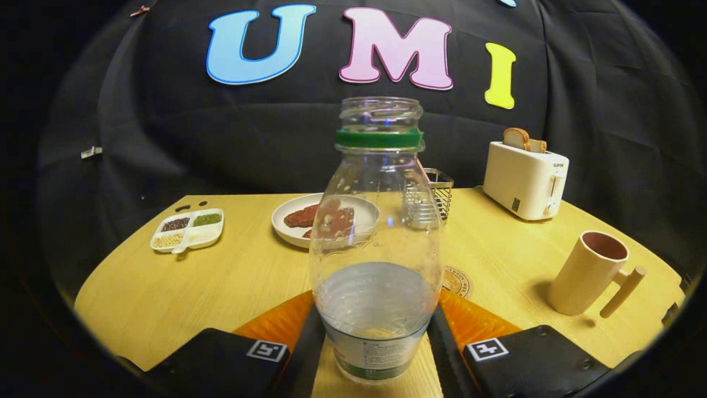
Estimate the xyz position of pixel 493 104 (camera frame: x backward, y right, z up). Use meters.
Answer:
(-0.684, 0.504, 0.402)

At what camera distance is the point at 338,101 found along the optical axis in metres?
0.589

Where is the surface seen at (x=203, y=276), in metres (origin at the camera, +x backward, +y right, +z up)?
(-0.283, -0.229, -0.132)

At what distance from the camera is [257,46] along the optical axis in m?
0.482

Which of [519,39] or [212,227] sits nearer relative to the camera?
[212,227]

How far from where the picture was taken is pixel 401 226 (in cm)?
8.5

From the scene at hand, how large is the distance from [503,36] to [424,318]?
113.5 centimetres

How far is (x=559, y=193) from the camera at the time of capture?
39.1cm

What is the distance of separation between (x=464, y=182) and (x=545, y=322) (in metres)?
0.652

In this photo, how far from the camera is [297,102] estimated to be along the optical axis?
1.866 ft

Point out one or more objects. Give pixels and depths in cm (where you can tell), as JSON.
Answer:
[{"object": "small wire basket", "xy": [437, 195]}, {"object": "pale wooden table", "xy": [202, 285], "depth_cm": 26.3}, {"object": "white plate", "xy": [284, 229]}, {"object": "white toaster", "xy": [524, 181], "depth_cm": 41.9}, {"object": "round coaster", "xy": [457, 281], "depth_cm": 28.0}, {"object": "white divided dish", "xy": [187, 229], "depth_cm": 37.2}]

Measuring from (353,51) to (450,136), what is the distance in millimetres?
428

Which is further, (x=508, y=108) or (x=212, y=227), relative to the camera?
(x=508, y=108)

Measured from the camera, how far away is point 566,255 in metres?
0.286

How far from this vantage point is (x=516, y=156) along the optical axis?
1.424 ft

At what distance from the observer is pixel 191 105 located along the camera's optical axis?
506 mm

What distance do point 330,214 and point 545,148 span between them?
60.4cm

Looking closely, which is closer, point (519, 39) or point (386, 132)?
point (386, 132)
